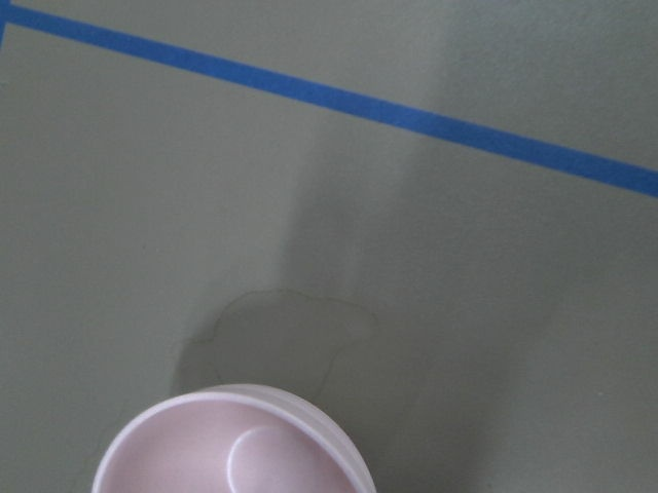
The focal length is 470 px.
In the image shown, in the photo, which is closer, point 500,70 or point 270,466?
point 500,70

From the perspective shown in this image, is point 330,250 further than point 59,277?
No

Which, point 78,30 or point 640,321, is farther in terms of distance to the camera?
point 78,30

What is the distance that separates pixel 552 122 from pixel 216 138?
0.149 m

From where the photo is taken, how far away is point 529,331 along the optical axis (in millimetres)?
200

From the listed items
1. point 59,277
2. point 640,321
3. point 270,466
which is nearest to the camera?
point 640,321

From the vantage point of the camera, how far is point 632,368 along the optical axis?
0.629 ft

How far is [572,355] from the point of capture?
0.197 meters

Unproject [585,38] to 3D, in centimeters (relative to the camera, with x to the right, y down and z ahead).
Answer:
(10.2, -8.2, 18.8)

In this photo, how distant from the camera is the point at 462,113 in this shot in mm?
201

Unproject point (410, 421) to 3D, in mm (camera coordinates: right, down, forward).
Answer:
(37, 80, 214)

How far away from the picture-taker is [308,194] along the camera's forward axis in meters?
0.218

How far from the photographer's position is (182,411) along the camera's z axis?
19.4 centimetres

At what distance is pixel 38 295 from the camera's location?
10.04 inches

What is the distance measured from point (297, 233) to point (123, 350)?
11.2cm

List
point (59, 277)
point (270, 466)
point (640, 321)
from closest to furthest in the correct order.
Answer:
point (640, 321), point (270, 466), point (59, 277)

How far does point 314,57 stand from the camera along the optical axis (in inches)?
8.42

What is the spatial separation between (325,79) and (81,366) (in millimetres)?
194

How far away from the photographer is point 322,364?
22.2cm

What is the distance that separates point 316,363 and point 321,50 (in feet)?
0.470

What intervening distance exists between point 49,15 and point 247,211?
0.486 feet

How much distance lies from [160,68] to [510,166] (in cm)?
17.0

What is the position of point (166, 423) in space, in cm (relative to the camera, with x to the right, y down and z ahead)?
(-6.6, 7.3, 19.3)
